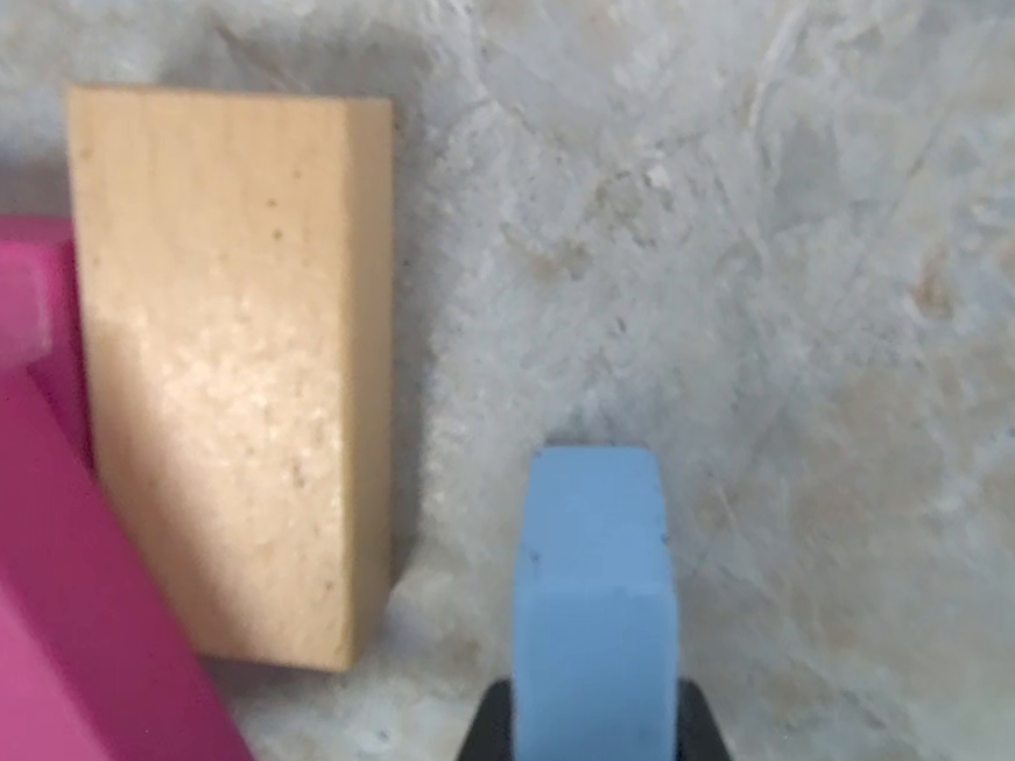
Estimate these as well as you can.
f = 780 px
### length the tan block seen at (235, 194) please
5.9 cm

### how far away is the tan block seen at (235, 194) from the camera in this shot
8.1 cm

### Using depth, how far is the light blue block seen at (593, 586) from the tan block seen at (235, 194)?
5.1 cm

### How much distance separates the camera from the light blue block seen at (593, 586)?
7.0 cm

